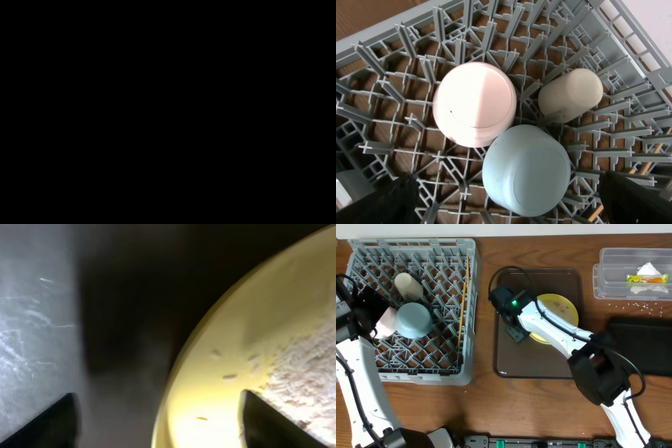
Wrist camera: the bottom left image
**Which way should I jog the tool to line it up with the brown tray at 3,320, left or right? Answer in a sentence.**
Relative to the end effector, the brown tray at 3,320 falls on the left.

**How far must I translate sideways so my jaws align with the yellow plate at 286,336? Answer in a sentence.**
The sideways correction needed to align the end effector with the yellow plate at 286,336 is 5.1cm to the right.

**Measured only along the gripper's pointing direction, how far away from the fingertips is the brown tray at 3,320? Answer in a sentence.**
The remaining forward travel before the fingers are even with the brown tray at 3,320 is 1.6cm.

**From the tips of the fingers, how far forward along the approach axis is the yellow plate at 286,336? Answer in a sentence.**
The along-axis distance from the fingertips to the yellow plate at 286,336 works out to 1.7cm.

